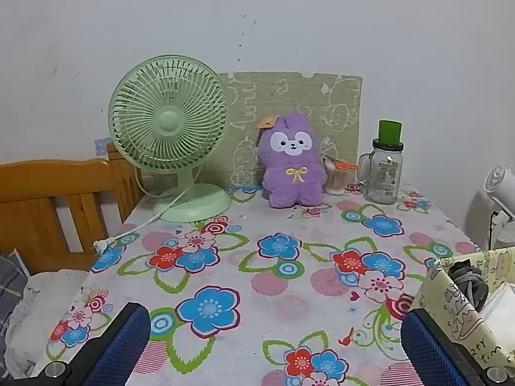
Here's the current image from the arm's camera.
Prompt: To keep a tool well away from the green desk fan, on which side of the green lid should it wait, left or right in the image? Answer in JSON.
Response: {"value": "right"}

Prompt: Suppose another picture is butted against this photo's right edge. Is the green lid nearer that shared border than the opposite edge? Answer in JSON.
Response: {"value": "yes"}

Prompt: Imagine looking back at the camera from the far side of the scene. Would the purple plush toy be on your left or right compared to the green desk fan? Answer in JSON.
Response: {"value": "left"}

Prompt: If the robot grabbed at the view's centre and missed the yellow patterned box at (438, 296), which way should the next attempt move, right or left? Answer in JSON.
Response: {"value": "right"}

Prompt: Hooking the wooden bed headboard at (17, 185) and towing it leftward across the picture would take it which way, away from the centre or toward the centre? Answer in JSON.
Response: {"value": "away from the centre"}

